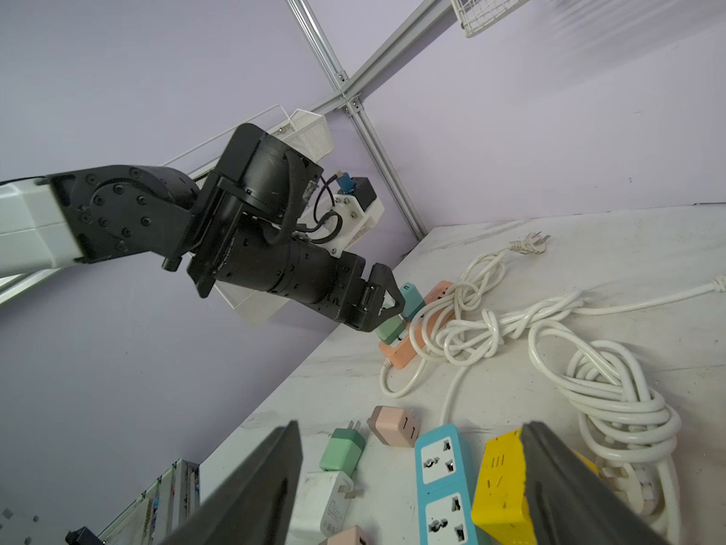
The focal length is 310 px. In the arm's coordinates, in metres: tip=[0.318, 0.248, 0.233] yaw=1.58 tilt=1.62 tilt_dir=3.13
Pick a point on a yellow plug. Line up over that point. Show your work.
Yellow plug: at (500, 507)
Going straight down, the gripper lands: below the image
Error right in the image ≈ -0.008 m
Error up in the image ≈ 0.058 m
Image right, in the arm's axes = (cos(yaw), sin(yaw)) = (cos(1.58), sin(1.58)) = (-0.009, 1.000)
Image up, in the arm's axes = (-sin(yaw), cos(yaw)) = (-1.000, -0.009)
Move = error right * image right + error up * image up = -0.008 * (-0.009, 1.000) + 0.058 * (-1.000, -0.009) = (-0.058, -0.009) m
Target = tip + move = (0.318, 0.248) + (-0.058, -0.009) = (0.260, 0.239) m
Distance to move = sqrt((-0.058)^2 + (-0.009)^2) = 0.059 m
Already lined up (within 0.02 m)? 0.059 >= 0.02, so no
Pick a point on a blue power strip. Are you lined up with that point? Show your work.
Blue power strip: at (445, 478)
Going straight down, the gripper lands: below the image
Error right in the image ≈ -0.059 m
Error up in the image ≈ 0.114 m
Image right, in the arm's axes = (cos(yaw), sin(yaw)) = (cos(1.58), sin(1.58)) = (-0.009, 1.000)
Image up, in the arm's axes = (-sin(yaw), cos(yaw)) = (-1.000, -0.009)
Move = error right * image right + error up * image up = -0.059 * (-0.009, 1.000) + 0.114 * (-1.000, -0.009) = (-0.113, -0.060) m
Target = tip + move = (0.318, 0.248) + (-0.113, -0.060) = (0.205, 0.188) m
Distance to move = sqrt((-0.113)^2 + (-0.060)^2) = 0.128 m
Lined up (within 0.02 m)? 0.128 >= 0.02, so no
